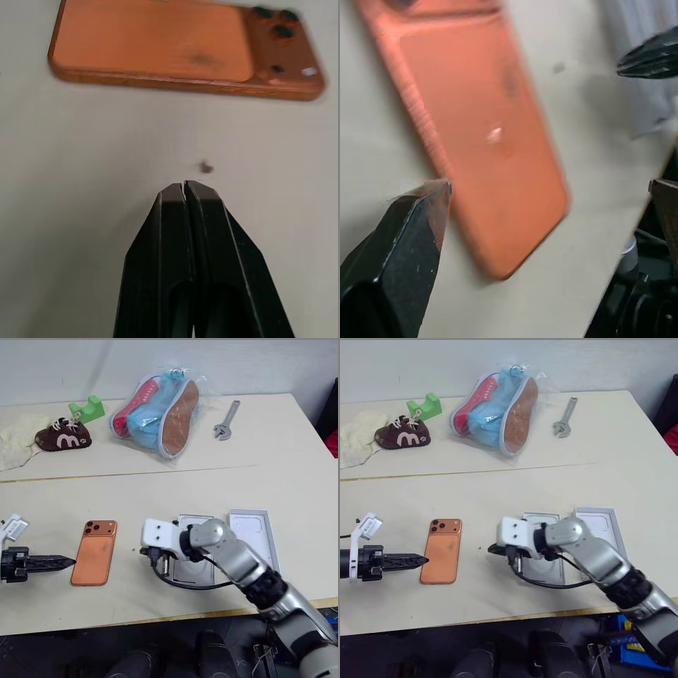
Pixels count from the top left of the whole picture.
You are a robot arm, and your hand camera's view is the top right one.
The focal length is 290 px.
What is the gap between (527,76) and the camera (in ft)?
0.497

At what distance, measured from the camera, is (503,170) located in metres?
0.135

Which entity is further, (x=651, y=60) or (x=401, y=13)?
(x=651, y=60)

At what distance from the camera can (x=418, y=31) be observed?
10.9 centimetres

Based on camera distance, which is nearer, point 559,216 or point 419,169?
point 419,169

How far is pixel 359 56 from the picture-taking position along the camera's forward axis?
0.102m

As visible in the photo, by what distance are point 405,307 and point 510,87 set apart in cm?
10.8

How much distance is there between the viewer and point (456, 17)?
0.400 ft

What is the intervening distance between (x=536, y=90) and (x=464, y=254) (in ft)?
0.315

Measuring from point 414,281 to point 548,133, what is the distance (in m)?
0.113

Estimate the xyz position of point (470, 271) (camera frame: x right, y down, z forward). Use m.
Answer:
(-0.016, 0.044, 0.126)

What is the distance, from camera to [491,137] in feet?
0.434

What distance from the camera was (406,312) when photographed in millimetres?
64

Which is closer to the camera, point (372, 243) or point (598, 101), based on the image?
point (372, 243)

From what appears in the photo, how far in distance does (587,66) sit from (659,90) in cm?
9.5

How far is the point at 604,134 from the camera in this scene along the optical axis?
21.4cm

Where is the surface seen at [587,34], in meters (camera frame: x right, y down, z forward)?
(0.056, -0.095, 0.204)

